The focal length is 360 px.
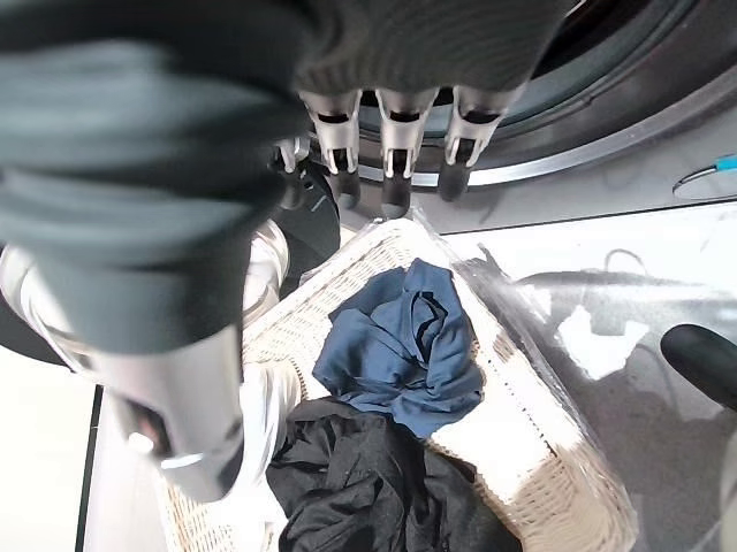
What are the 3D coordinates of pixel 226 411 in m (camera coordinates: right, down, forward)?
(-0.026, 0.025, 0.076)

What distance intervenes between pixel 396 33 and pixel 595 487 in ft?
1.064

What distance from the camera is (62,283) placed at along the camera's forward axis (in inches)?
2.09

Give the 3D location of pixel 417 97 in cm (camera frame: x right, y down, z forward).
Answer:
(1.9, -5.6, 10.3)

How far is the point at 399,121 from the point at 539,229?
0.665m

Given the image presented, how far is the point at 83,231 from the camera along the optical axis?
0.049 meters

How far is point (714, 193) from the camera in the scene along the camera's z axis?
48.2cm

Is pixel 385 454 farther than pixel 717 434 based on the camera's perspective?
No

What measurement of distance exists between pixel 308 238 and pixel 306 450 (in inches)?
11.00

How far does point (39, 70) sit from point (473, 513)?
1.178ft

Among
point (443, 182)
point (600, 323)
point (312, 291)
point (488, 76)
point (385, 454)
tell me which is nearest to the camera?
point (488, 76)

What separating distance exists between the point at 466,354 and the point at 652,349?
1.339 ft

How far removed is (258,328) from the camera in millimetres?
456

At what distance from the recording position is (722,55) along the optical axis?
299mm

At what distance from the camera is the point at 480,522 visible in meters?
0.301

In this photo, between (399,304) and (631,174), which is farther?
(631,174)

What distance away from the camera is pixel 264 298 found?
1.526 feet

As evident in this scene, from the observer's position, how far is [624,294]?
1.916 ft

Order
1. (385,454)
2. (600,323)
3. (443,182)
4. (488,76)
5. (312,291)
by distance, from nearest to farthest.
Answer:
1. (488,76)
2. (443,182)
3. (385,454)
4. (312,291)
5. (600,323)

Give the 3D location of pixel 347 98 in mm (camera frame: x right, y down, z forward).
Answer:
(-1, -59, 110)

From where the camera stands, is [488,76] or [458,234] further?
[458,234]

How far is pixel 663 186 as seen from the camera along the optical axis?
484 millimetres

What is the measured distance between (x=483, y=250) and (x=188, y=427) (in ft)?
2.543
